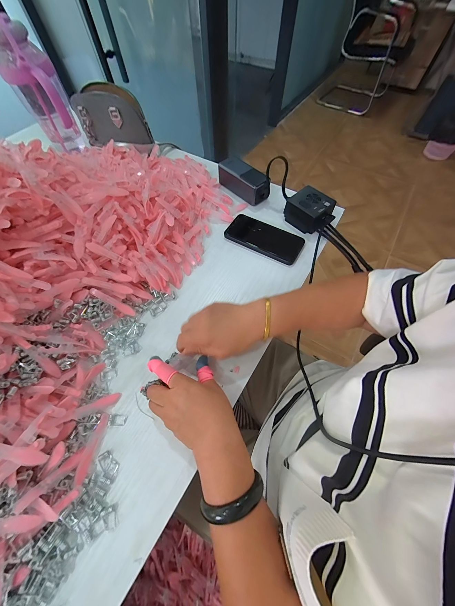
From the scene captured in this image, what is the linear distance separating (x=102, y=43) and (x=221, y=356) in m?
2.111

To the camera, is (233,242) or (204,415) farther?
(233,242)

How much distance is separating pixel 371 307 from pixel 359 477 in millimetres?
201

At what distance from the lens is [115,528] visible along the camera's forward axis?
25.9cm

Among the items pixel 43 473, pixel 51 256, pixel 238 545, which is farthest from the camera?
pixel 51 256

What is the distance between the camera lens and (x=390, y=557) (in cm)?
14.6

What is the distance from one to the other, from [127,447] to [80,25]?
2238 millimetres

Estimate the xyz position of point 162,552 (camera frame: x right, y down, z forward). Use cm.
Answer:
(-19.0, 72.4, 64.1)

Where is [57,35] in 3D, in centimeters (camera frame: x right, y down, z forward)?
(-122.9, -194.0, 159.7)

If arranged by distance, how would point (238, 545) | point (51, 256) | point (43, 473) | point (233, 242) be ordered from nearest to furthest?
point (238, 545) < point (43, 473) < point (51, 256) < point (233, 242)

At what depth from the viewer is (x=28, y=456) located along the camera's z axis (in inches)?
9.52

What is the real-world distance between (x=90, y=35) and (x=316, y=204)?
1890mm

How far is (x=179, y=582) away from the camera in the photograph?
588 mm

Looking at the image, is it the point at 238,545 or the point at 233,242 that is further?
the point at 233,242

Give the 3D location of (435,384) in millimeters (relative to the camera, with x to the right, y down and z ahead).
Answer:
(188, 74, 200)

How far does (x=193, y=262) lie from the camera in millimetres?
441

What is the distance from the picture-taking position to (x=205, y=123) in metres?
1.443

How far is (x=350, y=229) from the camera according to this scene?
1.666 metres

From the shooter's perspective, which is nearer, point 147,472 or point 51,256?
point 147,472

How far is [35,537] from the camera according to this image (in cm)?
24.2

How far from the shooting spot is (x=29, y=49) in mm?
469

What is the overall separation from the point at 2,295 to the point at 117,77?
1.990 m

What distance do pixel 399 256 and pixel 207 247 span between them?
1754mm
